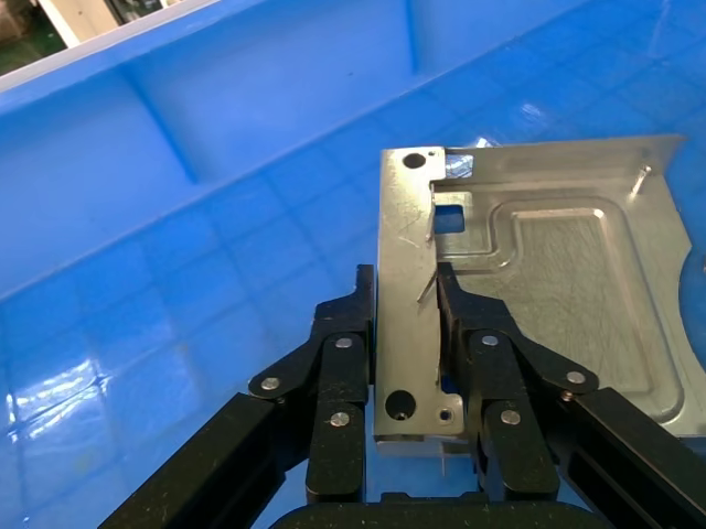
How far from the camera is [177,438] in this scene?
221 mm

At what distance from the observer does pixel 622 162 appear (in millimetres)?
222

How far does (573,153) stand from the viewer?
0.717 feet

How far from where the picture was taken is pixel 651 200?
0.224 m

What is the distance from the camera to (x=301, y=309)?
0.248 m
